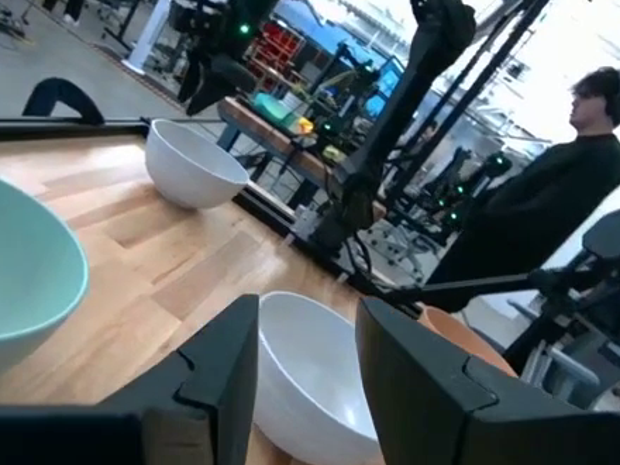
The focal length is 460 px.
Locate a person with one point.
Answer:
[553,193]

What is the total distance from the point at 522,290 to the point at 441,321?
0.551 ft

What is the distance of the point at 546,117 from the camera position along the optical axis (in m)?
4.172

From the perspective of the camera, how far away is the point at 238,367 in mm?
73

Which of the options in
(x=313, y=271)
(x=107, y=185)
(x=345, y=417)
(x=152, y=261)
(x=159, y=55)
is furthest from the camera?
(x=159, y=55)

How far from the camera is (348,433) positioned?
0.966 feet

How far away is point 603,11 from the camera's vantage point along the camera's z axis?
3928 mm

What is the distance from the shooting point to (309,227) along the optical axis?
0.784m

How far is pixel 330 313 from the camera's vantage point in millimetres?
448

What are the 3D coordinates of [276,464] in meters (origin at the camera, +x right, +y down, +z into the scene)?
(-0.024, 0.168, 0.327)

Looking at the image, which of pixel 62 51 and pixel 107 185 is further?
pixel 62 51

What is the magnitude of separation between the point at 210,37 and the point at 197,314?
0.368 m

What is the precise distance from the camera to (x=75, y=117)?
0.593m

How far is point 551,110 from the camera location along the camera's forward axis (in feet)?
13.725

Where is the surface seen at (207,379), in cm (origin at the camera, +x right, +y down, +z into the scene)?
(-1.5, 2.1, 6.5)

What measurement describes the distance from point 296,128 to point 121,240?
162.1 centimetres

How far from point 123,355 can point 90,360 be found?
0.026 m

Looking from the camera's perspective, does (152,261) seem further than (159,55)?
No
